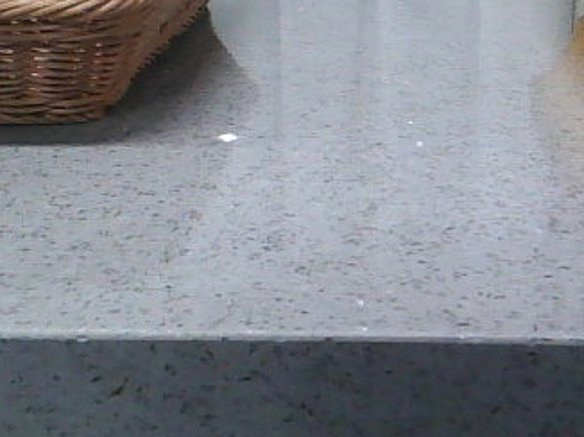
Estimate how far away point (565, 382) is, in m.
0.255
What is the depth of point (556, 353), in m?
0.251
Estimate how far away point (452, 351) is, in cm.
25.2
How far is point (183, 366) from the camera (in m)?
0.255
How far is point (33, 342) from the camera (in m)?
0.254
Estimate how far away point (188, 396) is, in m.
0.259
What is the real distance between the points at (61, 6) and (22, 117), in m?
0.074
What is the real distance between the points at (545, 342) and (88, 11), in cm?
23.0
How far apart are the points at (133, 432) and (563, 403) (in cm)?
12.8
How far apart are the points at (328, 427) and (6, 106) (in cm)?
23.5
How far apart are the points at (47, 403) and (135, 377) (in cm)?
2.9
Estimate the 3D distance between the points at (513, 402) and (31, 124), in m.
0.268
